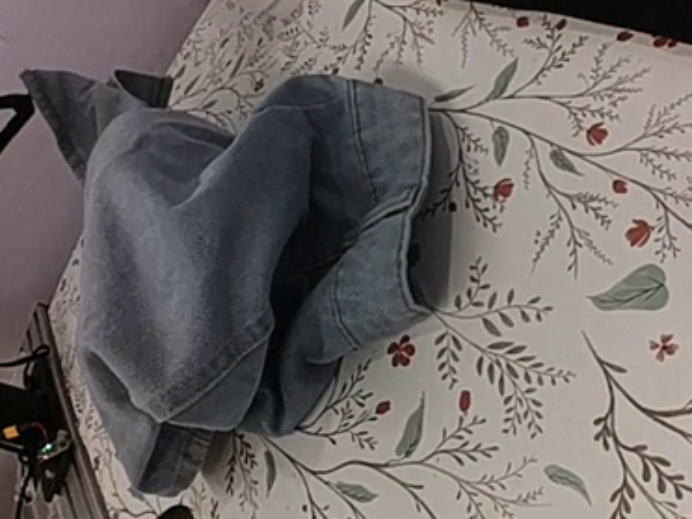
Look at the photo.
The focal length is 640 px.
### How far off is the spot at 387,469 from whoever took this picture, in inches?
Approximately 11.5 inches.

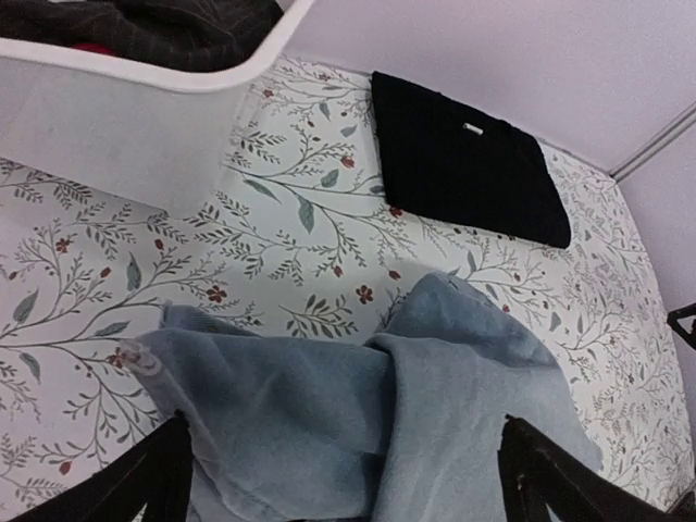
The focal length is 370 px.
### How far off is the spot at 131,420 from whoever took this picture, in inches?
Approximately 8.3 inches.

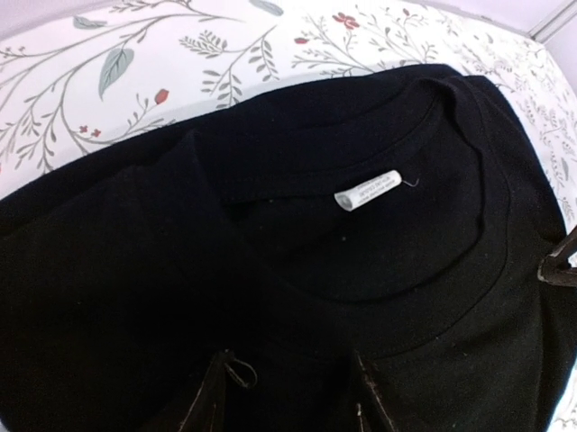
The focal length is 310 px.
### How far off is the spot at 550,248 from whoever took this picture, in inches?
Approximately 6.3 inches.

